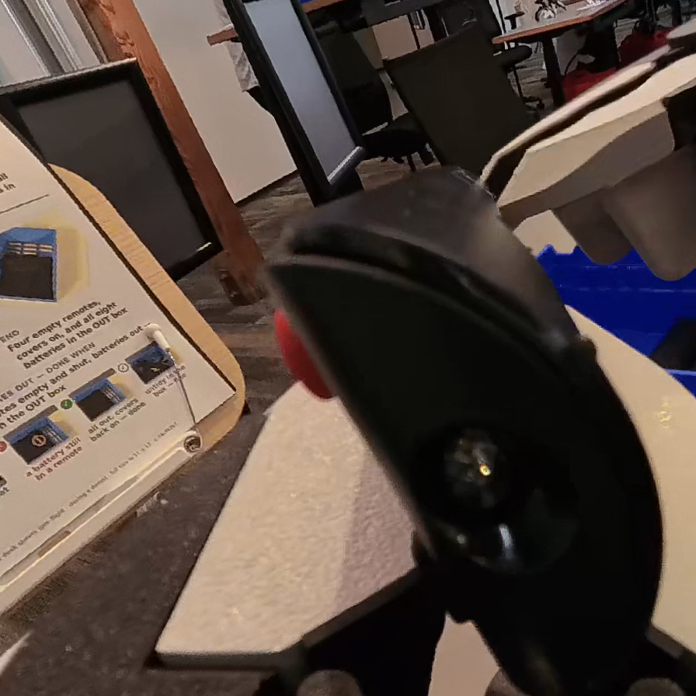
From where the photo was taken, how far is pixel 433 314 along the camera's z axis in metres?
0.06

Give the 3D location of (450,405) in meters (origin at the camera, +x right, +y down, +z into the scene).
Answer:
(0.011, 0.006, 0.064)

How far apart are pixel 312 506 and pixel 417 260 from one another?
0.04 m

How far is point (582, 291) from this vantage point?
2.086ft

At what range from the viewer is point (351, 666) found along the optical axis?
0.245 ft

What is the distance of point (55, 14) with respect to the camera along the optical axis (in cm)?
440.7

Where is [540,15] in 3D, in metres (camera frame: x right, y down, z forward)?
(1.372, -2.345, 4.242)

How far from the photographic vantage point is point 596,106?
8.00 inches

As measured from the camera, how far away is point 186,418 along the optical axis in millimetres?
102

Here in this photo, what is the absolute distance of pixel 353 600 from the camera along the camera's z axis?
75mm

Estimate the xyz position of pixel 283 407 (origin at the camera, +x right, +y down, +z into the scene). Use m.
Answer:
(-0.009, 0.009, 0.102)

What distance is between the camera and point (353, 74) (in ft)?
11.09

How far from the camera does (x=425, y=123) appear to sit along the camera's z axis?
140.6 centimetres
